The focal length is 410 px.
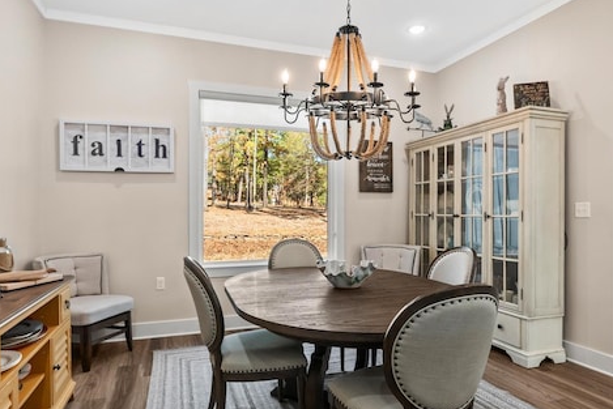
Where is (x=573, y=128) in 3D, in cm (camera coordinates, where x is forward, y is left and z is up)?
(317, -206, 58)

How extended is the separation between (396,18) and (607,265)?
2.56 metres

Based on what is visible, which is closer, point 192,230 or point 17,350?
point 17,350

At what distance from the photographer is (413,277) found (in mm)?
2719

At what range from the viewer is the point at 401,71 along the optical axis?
461cm

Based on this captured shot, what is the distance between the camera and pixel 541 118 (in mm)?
3106

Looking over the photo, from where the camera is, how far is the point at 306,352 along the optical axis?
330 cm

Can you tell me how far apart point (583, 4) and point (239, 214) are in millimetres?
3401

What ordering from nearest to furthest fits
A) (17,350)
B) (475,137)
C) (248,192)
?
(17,350)
(475,137)
(248,192)

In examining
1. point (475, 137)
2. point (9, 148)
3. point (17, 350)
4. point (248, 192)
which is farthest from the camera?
point (248, 192)

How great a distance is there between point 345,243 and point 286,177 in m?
0.94

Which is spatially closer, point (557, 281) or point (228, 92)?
point (557, 281)

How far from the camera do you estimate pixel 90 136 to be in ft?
11.7

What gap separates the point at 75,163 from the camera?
3538 millimetres

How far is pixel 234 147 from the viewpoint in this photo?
165 inches

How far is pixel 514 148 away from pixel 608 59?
84 cm

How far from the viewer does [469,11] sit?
3.48m

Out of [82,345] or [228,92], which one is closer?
[82,345]

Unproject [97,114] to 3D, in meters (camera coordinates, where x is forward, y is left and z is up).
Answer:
(3.61, 1.82, 0.78)

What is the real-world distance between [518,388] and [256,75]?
3.42 meters

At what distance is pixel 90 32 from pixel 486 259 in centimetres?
391

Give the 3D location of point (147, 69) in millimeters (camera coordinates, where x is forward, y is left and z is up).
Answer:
(3742, 1438, 1213)

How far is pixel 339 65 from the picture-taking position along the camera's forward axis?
237 cm
